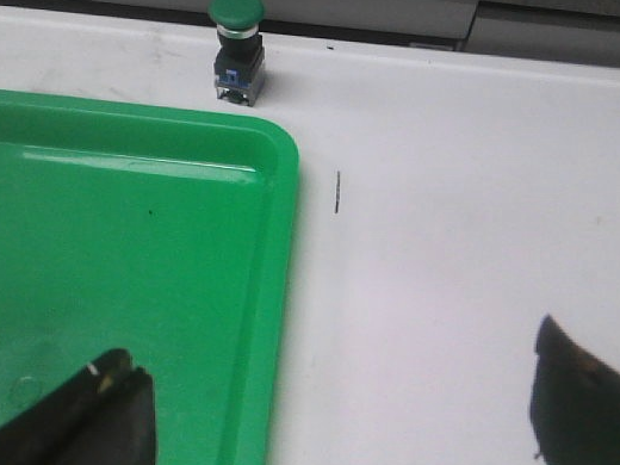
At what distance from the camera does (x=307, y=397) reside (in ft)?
1.078

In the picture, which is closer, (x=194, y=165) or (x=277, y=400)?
(x=277, y=400)

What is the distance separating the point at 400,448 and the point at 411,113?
0.855 feet

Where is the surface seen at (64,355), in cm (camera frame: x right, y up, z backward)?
(-13.6, -6.8, -33.3)

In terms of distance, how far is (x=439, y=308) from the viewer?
368 millimetres

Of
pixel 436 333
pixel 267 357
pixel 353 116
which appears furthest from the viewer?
pixel 353 116

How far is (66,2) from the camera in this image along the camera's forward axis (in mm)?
511

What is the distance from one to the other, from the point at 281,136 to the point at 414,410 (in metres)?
0.196

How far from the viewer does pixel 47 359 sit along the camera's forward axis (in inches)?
13.02

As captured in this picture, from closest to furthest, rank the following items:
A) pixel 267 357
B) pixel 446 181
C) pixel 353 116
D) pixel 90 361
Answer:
pixel 267 357 < pixel 90 361 < pixel 446 181 < pixel 353 116

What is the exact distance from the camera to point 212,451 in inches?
12.12

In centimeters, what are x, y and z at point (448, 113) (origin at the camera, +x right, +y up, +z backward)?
(11.2, 9.5, -46.9)

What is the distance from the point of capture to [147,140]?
40.9 centimetres

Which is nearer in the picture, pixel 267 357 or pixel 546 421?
pixel 546 421

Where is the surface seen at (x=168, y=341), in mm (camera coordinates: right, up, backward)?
(-81, -63, -341)

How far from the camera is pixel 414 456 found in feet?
1.033

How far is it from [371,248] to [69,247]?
19.1 cm

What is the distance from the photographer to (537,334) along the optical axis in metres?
0.362

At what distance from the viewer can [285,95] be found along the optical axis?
468mm

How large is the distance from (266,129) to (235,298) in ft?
0.393

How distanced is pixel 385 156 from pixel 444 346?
15.4 centimetres

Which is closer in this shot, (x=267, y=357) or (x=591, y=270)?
(x=267, y=357)
